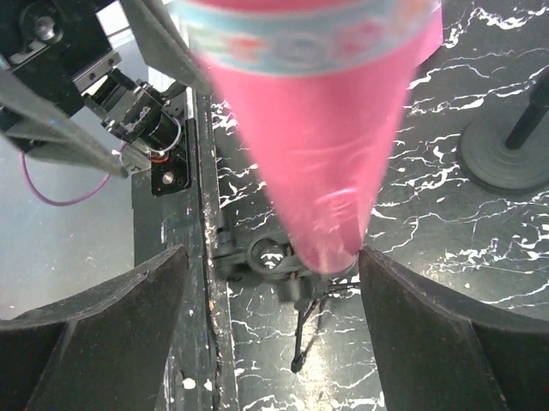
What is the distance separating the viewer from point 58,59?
229 mm

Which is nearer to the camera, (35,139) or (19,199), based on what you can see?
(35,139)

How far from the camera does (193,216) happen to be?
1.689 ft

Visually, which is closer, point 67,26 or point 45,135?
point 45,135

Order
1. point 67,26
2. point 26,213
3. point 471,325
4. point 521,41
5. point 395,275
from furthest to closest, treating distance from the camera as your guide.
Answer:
point 26,213
point 521,41
point 67,26
point 395,275
point 471,325

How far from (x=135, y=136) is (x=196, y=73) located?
0.25 metres

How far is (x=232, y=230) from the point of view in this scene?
482mm

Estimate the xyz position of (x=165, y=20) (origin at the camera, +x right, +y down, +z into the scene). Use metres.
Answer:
(-0.078, -0.134, 0.237)

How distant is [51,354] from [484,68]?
0.53 metres

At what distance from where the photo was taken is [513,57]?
42.2cm

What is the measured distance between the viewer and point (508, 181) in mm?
369

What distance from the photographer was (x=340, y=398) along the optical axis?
14.77 inches

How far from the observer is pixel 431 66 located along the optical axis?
17.89 inches

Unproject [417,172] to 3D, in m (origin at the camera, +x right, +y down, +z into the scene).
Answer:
(0.178, -0.046, 0.420)

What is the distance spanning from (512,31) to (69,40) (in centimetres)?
50.7

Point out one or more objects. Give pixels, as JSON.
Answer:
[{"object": "pink microphone", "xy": [317, 138]}]

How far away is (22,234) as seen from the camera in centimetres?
62.7

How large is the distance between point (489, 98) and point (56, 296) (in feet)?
2.32
